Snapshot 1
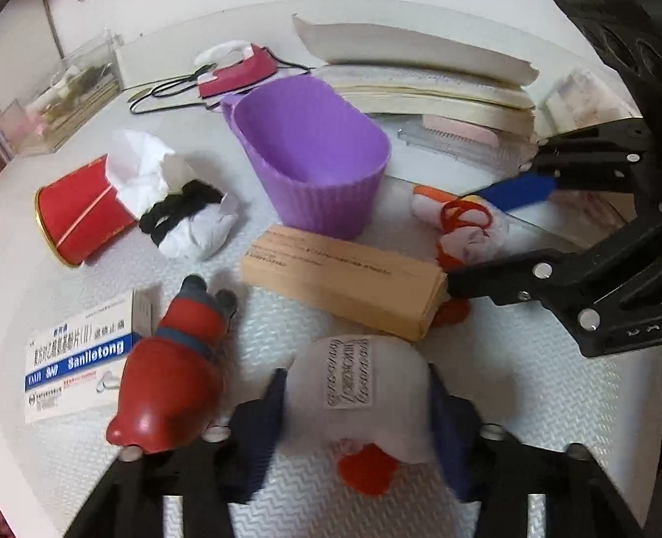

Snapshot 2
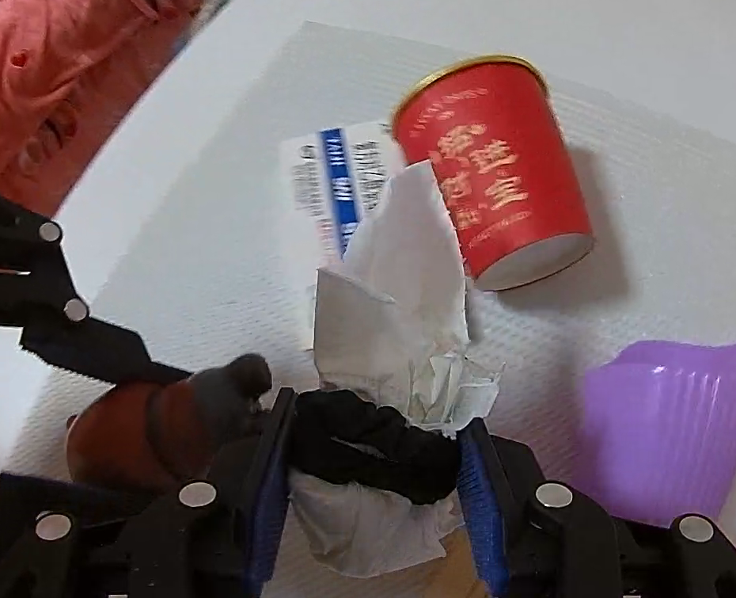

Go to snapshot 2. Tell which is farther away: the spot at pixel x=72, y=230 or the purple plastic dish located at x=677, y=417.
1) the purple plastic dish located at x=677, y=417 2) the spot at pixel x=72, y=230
2) the spot at pixel x=72, y=230
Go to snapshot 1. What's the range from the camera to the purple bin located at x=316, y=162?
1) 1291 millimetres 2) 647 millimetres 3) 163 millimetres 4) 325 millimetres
3) 163 millimetres
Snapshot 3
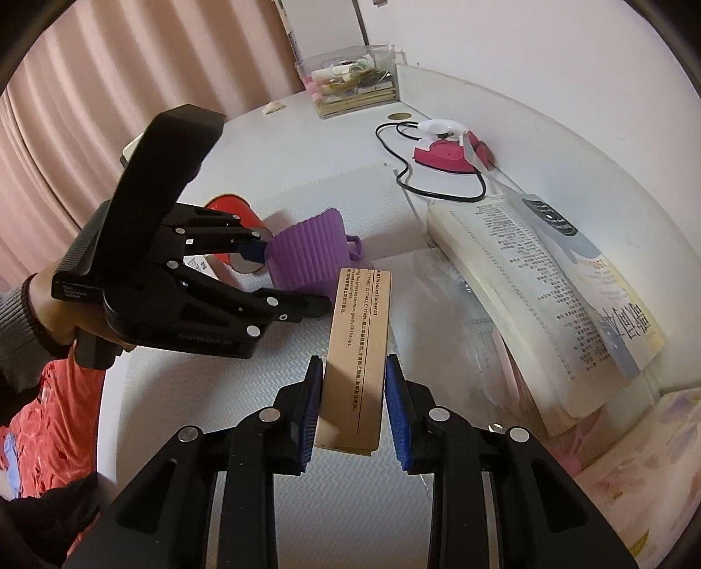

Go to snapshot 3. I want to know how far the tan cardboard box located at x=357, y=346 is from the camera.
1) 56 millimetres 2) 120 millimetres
2) 120 millimetres
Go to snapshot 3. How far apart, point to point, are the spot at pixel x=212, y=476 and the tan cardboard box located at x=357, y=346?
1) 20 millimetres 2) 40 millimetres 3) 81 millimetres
3) 81 millimetres
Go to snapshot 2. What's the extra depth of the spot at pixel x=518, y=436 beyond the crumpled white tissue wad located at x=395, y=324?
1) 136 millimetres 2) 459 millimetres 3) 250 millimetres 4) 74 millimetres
4) 74 millimetres
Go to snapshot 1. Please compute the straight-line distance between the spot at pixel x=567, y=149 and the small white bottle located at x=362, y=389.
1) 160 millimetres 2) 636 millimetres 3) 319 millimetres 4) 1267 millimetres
1) 160 millimetres
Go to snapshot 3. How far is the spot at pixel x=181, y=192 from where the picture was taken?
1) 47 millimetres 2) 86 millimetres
2) 86 millimetres
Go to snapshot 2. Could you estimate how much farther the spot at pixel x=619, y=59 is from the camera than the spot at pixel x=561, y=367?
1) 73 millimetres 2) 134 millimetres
1) 73 millimetres
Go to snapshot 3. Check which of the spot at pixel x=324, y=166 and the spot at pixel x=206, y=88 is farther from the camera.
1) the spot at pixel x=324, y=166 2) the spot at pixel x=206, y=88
2) the spot at pixel x=206, y=88
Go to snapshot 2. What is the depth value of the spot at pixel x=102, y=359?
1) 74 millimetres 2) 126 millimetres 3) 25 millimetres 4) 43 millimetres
2) 126 millimetres
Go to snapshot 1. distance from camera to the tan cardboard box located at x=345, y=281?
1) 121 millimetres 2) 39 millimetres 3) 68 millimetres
1) 121 millimetres
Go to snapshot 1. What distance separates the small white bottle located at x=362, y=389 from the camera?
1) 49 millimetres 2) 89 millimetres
2) 89 millimetres
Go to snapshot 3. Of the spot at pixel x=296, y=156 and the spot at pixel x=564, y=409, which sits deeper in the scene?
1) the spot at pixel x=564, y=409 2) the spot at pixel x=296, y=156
2) the spot at pixel x=296, y=156
